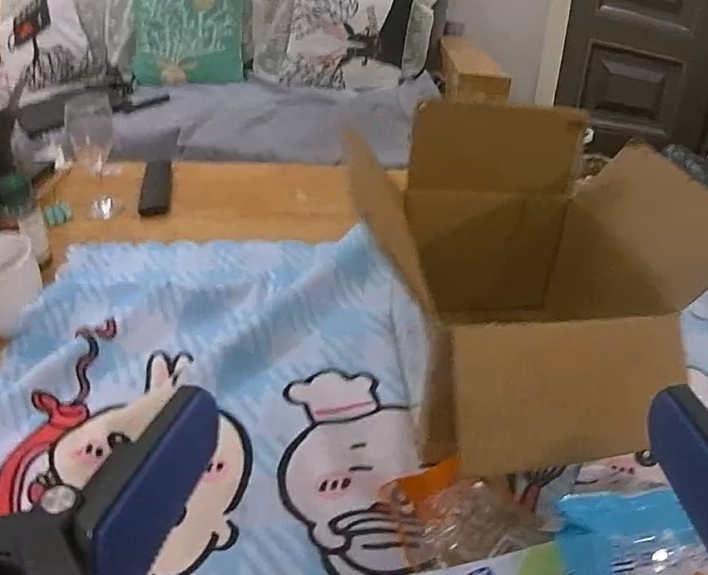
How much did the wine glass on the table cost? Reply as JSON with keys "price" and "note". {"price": null, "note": "can't tell the price from a photo"}
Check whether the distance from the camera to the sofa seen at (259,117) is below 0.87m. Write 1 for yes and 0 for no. 0
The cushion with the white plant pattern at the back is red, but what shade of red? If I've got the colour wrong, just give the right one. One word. Green
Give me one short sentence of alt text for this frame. An open cardboard box and some snack packets sit on a table partly covered by a cartoon-print cloth, with a cushioned seat behind.
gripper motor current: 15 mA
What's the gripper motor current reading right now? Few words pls 15 mA
